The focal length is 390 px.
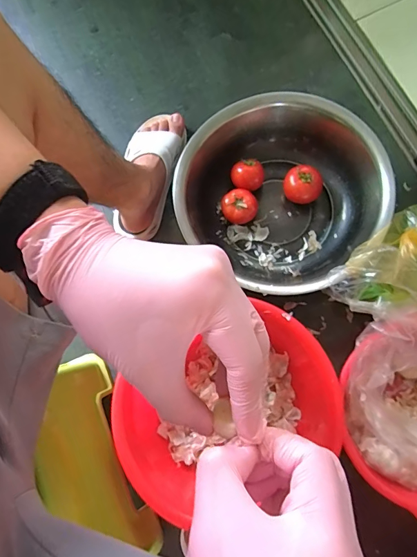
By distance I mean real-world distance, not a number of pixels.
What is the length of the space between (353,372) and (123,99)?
74.1 cm

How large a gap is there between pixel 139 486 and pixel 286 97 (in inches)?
27.51

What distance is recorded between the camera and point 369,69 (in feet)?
2.952

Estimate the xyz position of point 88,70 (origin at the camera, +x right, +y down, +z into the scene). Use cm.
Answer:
(-27.8, -47.8, 89.4)

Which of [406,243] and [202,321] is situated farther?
[406,243]

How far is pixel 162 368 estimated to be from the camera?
19.6 centimetres

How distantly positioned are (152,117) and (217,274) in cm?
73.7

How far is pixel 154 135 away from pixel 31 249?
2.122ft

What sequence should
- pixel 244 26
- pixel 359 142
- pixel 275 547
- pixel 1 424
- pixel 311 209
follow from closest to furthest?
pixel 275 547
pixel 1 424
pixel 359 142
pixel 311 209
pixel 244 26

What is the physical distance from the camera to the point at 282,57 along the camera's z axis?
2.862 feet

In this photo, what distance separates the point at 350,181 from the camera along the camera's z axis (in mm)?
751

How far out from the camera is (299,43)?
2.898ft

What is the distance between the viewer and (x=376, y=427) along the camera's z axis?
0.575 meters

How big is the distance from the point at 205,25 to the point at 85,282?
910mm

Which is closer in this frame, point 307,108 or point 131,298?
point 131,298

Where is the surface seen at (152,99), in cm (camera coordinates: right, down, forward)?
(-12.4, -39.7, 86.3)

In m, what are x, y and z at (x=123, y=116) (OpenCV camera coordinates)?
(-0.189, -0.363, 0.869)

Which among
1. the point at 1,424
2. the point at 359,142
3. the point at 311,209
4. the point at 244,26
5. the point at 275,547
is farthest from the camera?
the point at 244,26

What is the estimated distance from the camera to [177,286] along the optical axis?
0.613ft

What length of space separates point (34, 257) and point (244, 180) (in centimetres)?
60.3

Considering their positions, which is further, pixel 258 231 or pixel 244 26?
pixel 244 26

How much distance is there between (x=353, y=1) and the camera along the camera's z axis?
37.88 inches

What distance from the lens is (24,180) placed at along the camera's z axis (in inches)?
7.92
